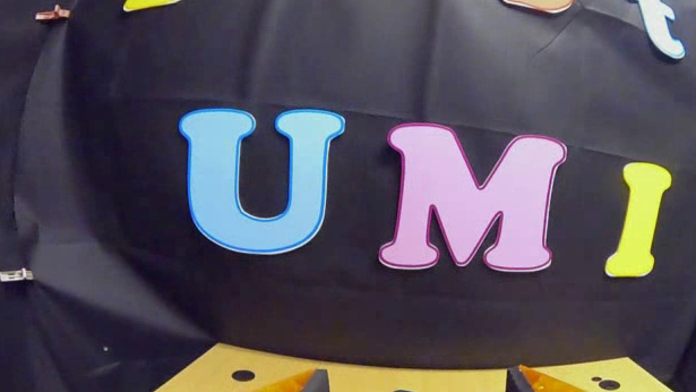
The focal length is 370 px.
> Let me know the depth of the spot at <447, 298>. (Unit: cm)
roughly 67.3 cm
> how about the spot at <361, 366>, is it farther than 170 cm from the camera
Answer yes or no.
no
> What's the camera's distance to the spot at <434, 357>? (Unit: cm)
roughly 70.4 cm
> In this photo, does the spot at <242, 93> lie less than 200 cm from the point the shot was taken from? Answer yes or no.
yes
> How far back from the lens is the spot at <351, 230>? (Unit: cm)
roughly 67.4 cm
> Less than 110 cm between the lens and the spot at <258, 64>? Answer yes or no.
yes
